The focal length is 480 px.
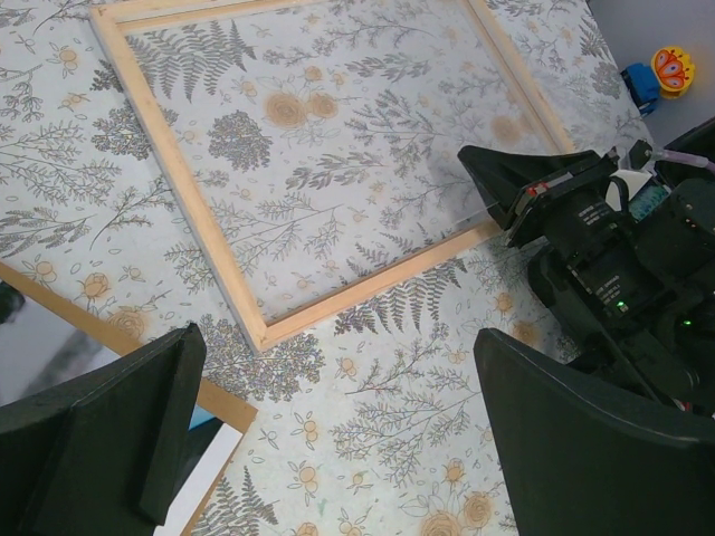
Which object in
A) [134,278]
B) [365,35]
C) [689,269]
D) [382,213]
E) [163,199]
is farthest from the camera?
[365,35]

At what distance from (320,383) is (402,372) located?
7.8cm

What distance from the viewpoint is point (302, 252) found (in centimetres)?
43.1

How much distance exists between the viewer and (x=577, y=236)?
404mm

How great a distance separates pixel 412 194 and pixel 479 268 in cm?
10.2

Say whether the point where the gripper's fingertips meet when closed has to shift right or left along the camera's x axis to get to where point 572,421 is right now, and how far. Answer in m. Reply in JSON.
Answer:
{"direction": "right", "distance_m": 0.045}

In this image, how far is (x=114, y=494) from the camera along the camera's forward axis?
91 mm

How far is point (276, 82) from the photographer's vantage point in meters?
0.475

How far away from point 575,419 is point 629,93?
2.422ft

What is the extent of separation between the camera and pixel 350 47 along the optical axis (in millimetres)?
522

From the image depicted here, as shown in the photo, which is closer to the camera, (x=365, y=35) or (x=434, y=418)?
(x=434, y=418)

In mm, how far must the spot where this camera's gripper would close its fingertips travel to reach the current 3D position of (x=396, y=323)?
299

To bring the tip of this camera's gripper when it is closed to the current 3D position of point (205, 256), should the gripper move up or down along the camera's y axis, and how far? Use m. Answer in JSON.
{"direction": "up", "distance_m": 0.030}

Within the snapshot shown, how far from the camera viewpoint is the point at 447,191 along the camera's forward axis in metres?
0.510

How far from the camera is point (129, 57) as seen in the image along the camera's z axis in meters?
0.416

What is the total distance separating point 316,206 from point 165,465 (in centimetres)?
35.1

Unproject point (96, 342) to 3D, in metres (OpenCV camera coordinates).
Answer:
(-0.193, 0.055, 0.347)

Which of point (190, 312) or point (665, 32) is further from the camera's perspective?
point (665, 32)

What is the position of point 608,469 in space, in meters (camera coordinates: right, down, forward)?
(0.039, 0.032, 0.075)

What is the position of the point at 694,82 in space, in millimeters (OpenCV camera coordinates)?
(460, -254, 664)

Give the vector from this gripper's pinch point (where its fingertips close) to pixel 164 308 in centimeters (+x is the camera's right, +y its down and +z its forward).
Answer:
(-14.7, 1.2, 22.7)

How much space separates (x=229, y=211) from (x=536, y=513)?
14.34 inches

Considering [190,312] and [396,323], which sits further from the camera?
[396,323]

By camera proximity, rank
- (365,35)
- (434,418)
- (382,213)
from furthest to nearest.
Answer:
(365,35)
(382,213)
(434,418)

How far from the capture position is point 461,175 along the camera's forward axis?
522mm

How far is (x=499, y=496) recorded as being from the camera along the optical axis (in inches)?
16.87

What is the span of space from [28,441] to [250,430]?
324mm
